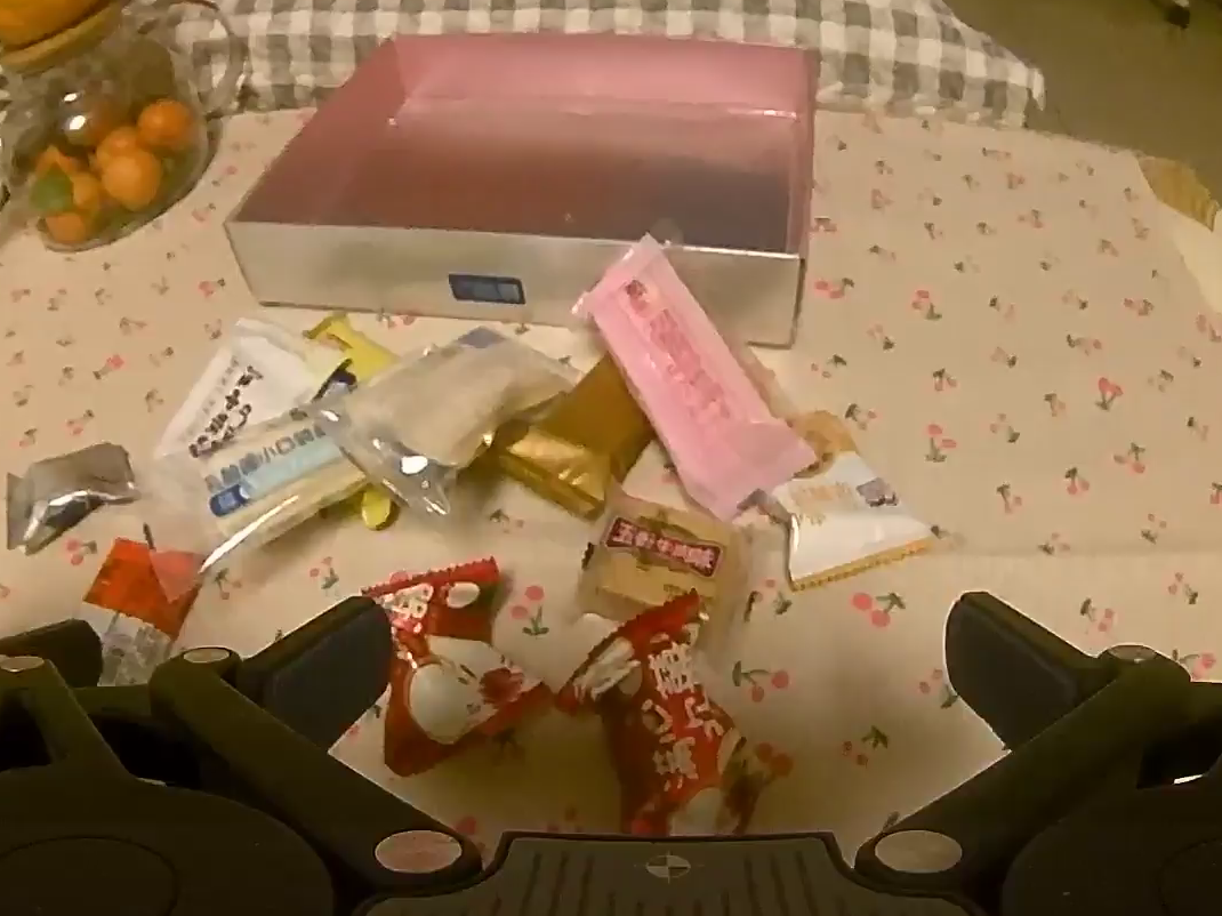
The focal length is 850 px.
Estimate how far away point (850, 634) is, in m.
0.258
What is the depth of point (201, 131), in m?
0.447
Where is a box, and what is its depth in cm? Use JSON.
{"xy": [474, 177], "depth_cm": 43.0}
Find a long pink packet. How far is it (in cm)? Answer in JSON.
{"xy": [728, 446], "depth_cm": 26.9}
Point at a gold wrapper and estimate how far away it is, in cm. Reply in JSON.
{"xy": [588, 435], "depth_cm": 29.2}
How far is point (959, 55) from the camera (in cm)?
47.1
